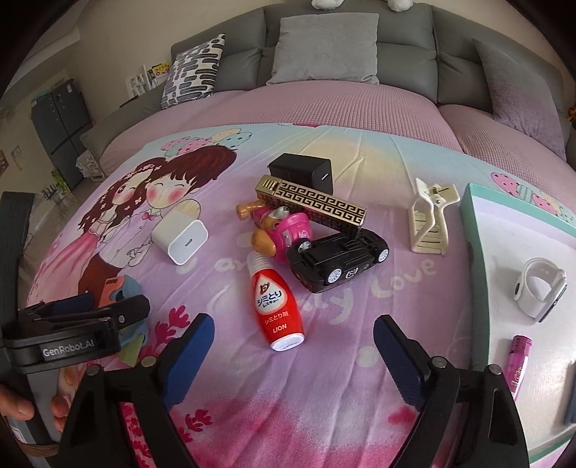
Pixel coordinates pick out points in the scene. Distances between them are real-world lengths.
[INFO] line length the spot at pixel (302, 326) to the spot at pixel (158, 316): 0.116 metres
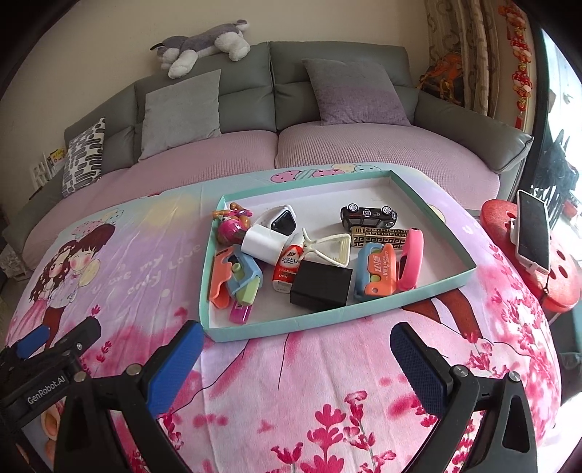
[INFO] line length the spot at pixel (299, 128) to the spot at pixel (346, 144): 0.326 metres
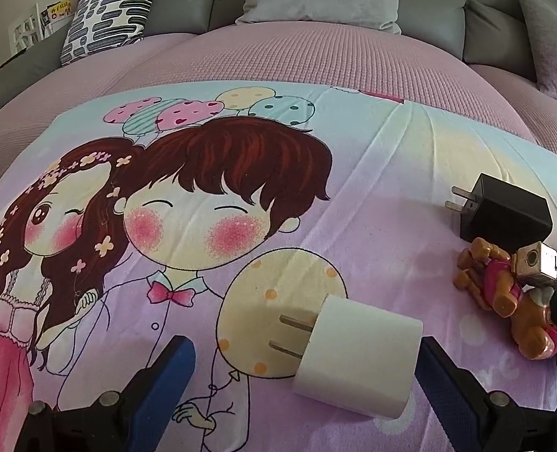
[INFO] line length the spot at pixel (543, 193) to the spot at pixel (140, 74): 0.574 metres
